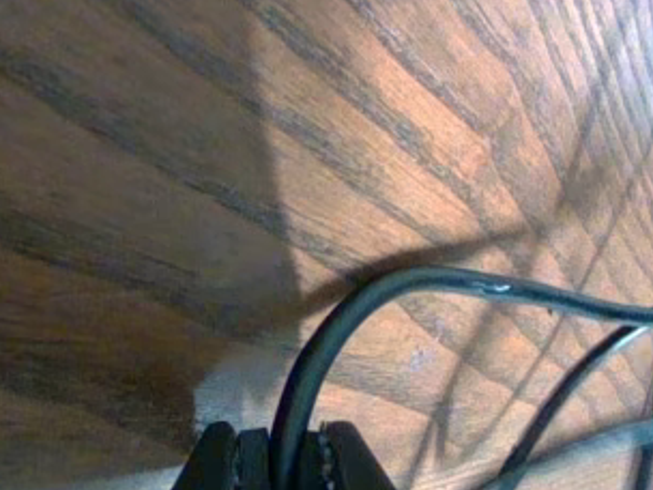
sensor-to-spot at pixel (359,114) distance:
9.4 cm
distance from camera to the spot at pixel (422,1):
9.5 cm
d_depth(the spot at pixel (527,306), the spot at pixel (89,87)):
11.3 cm
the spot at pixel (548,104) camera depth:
14.1 cm
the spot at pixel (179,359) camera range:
8.6 cm
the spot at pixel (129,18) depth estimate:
6.2 cm
